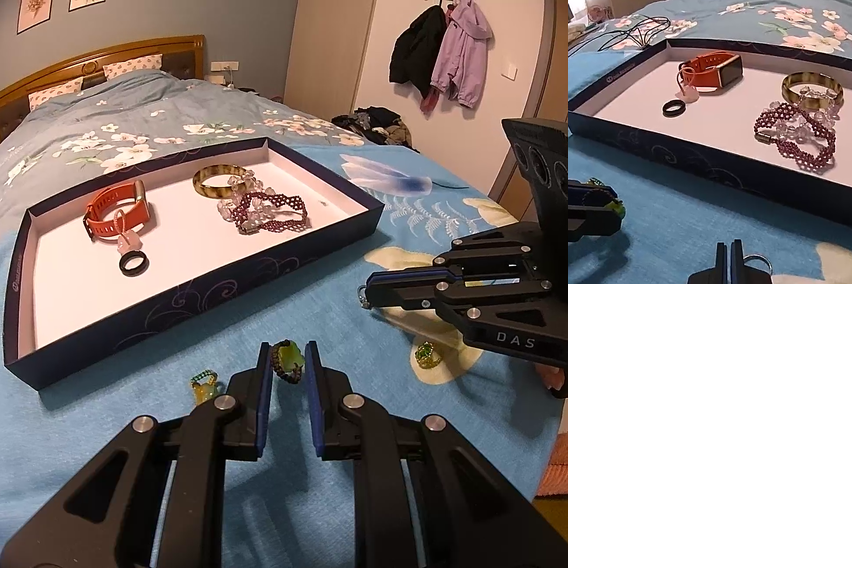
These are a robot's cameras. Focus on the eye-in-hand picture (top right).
* **the surface at (759, 104) camera distance (cm):** 24.5
* **the dark blue tray at pixel (733, 171) distance to camera (cm):** 16.0
* **camera-to-surface at (577, 260) distance (cm):** 14.3
* **depth reading for the surface at (585, 279) (cm):** 13.2
